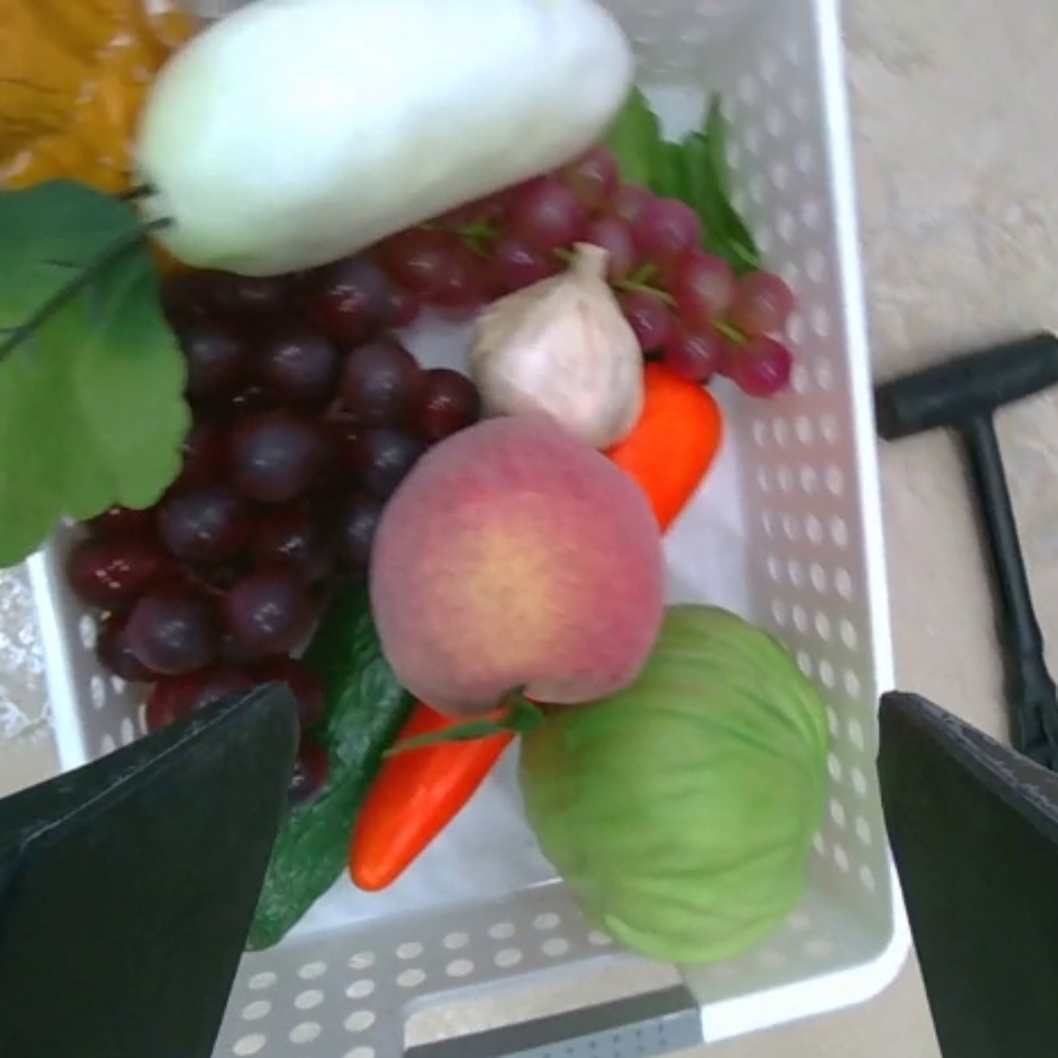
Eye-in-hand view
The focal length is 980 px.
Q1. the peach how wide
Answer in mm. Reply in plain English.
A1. The real-world width of the peach is close to 65 millimetres.

